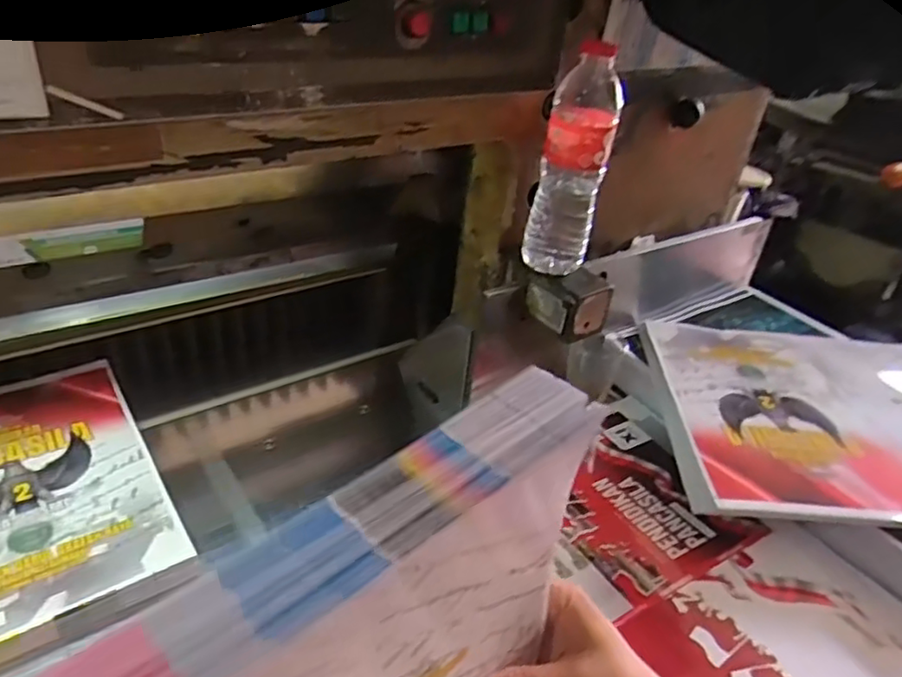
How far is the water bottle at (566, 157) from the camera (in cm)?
65.0
